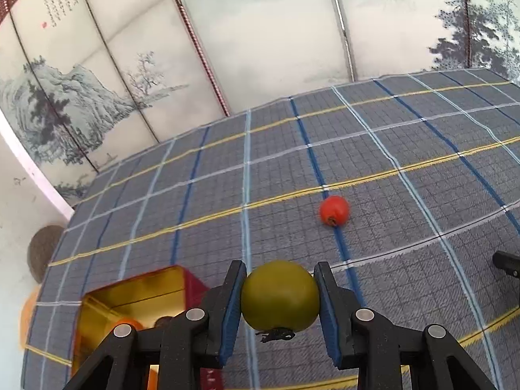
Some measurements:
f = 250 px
Operator: If the red fruit at pixel (334, 210) and the green fruit at pixel (280, 302) were lined up directly in front of the lens without changing how far each is from it, which would be at least partly hidden, the red fruit at pixel (334, 210) or the green fruit at pixel (280, 302)? Format: JSON
Robot: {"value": "the red fruit"}
Operator: If only the left half of the picture were blacked out, would the open tin at pixel (133, 292) be mostly blacked out too? Format: JSON
Robot: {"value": "yes"}
